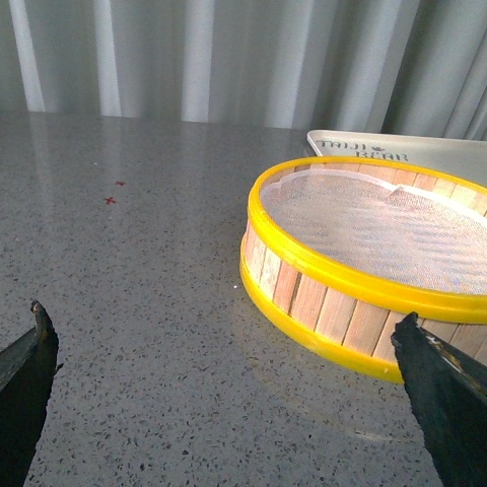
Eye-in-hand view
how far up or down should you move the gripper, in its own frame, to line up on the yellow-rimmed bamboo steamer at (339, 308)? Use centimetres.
8.0 cm down
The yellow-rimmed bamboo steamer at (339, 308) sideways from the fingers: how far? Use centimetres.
8.2 cm to the right
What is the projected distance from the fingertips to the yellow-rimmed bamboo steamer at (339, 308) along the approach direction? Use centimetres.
~11.1 cm
